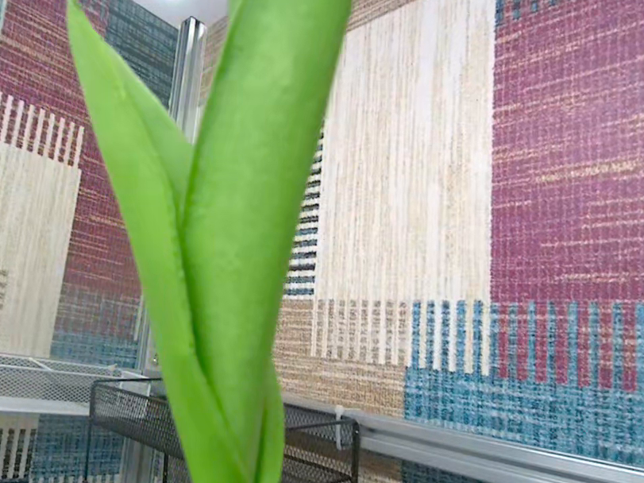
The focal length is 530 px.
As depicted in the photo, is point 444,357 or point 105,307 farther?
point 105,307

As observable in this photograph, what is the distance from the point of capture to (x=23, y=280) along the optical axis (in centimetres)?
66.4

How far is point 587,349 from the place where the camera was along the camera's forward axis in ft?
1.50

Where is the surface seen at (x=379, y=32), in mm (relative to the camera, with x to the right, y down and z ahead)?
(58, -220, 639)

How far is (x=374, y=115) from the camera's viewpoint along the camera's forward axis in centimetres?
62.2

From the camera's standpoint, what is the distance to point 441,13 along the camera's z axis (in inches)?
23.25

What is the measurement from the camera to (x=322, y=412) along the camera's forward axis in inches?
21.17

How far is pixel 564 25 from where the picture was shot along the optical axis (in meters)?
0.51

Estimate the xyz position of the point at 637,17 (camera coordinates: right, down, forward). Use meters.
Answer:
(0.238, -0.162, 0.477)

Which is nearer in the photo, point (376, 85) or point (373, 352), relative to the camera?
point (373, 352)

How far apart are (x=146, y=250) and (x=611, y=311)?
1.464ft

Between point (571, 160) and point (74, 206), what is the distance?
605 mm

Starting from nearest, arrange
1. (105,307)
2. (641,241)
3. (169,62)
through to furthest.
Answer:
1. (641,241)
2. (105,307)
3. (169,62)

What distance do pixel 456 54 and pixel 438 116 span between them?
5.8 centimetres

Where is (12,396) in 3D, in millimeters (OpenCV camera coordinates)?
(-383, 179, 600)

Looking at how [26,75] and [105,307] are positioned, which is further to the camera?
[105,307]

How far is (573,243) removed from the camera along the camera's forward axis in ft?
1.56

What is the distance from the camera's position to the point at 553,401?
1.527 feet

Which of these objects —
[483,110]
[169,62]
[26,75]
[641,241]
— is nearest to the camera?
[641,241]

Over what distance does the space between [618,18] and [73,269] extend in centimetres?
66.4

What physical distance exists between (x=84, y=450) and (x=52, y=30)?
0.56 metres

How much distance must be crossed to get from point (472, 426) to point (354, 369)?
0.433 ft

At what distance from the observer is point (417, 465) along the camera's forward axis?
1.725ft
